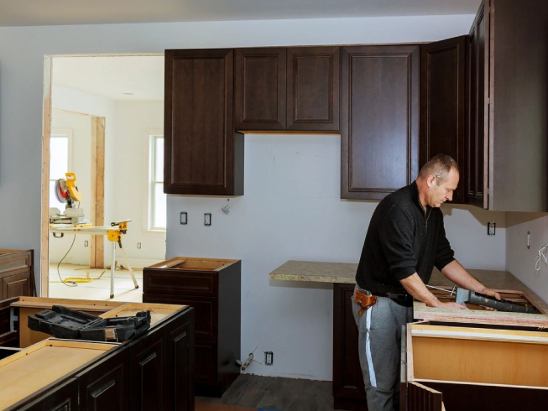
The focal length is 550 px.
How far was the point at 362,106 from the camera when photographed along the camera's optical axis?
12.2 ft

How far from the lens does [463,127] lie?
10.2 feet

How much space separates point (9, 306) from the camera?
2.76 meters

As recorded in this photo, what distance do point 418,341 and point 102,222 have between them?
7.28 metres

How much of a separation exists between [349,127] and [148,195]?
18.0 ft

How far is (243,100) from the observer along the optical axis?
3904 millimetres

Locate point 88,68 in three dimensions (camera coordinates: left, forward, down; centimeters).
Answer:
(205, 619, -152)

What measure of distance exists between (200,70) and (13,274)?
216 cm

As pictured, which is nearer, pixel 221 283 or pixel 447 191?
pixel 447 191

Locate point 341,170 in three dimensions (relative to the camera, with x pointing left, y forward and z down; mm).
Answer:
(-468, 3769, -240)

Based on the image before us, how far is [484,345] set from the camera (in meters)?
2.17

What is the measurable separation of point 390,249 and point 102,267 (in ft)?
23.2

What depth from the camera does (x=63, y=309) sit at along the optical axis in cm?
241

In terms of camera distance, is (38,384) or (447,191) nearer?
(38,384)

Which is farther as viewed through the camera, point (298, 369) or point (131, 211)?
point (131, 211)

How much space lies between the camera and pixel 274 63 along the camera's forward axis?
3851 millimetres

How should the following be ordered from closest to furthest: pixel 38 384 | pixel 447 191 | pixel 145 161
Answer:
pixel 38 384 → pixel 447 191 → pixel 145 161

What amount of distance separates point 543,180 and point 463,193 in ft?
2.96

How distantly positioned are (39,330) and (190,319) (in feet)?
2.43

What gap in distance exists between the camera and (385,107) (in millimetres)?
3664

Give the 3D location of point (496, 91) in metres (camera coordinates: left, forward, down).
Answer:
(-0.96, 2.34, -0.49)

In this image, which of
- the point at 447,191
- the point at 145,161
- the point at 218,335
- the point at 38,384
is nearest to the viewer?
the point at 38,384

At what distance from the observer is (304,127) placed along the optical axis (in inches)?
150
